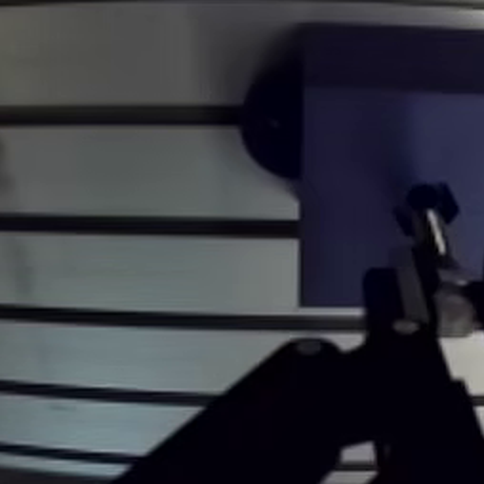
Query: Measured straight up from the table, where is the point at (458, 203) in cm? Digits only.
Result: 7.1
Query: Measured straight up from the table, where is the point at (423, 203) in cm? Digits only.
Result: 7.8
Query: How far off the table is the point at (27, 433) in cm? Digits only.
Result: 0.0
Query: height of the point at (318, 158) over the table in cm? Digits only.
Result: 7.1
